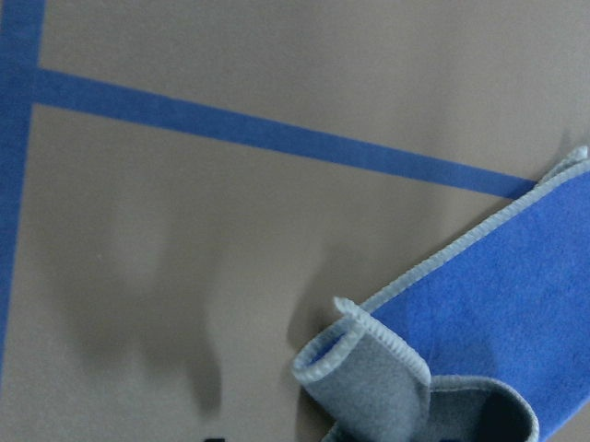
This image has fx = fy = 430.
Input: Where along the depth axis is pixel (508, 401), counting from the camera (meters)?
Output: 0.198 meters
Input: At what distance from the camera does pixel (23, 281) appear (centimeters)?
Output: 13.2 centimeters
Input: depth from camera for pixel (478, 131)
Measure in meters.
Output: 0.181 meters
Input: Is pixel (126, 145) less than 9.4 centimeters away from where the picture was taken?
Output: No
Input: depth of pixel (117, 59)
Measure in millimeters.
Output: 129 millimeters
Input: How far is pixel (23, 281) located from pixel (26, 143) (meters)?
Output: 0.043 meters
